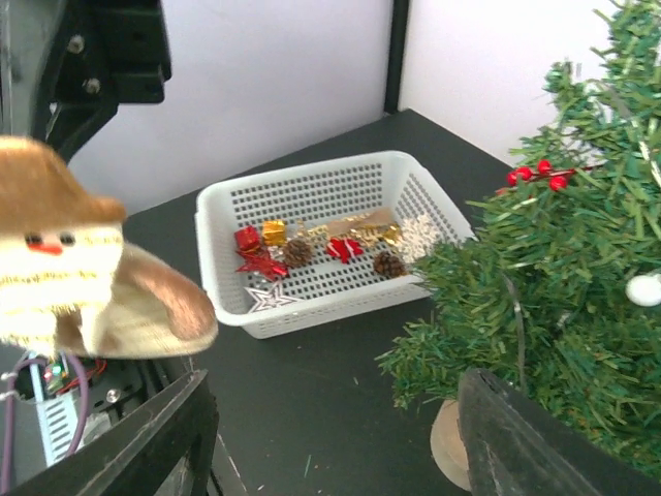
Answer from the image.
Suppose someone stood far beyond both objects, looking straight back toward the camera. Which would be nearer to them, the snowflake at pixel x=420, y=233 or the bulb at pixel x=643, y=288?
The snowflake.
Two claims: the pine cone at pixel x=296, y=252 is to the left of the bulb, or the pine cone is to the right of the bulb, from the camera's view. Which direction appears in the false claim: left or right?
Right.
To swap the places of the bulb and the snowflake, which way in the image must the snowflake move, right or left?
Right.
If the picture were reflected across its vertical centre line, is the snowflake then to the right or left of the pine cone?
Left.
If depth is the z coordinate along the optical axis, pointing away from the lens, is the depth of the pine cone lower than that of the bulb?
No.
